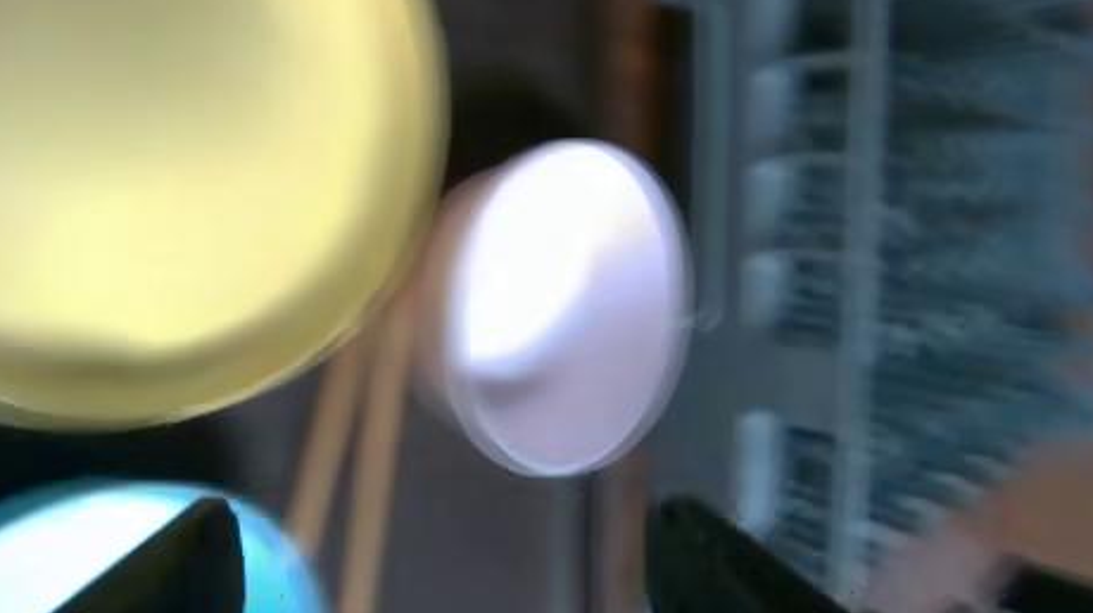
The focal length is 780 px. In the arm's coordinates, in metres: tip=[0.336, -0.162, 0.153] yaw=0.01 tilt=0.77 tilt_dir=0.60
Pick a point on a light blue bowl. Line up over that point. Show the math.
Light blue bowl: pixel (8, 566)
Where the gripper would land: (82, 354)
Error right in the picture ≈ -0.020 m
Error up in the picture ≈ -0.056 m
Picture right, in the arm's axes = (cos(yaw), sin(yaw)) = (cos(0.01), sin(0.01)) = (1.000, 0.010)
Picture up, in the arm's axes = (-sin(yaw), cos(yaw)) = (-0.010, 1.000)
Move = error right × picture right + error up × picture up = -0.020 × (1.000, 0.010) + (-0.056) × (-0.010, 1.000) = (-0.019, -0.056) m
Target = tip + move = (0.336, -0.162) + (-0.019, -0.056) = (0.317, -0.218) m
Distance to move = √((-0.019)² + (-0.056)²) = 0.059 m
Lined up before the move (within 0.02 m)? 0.059 ≥ 0.02, so no
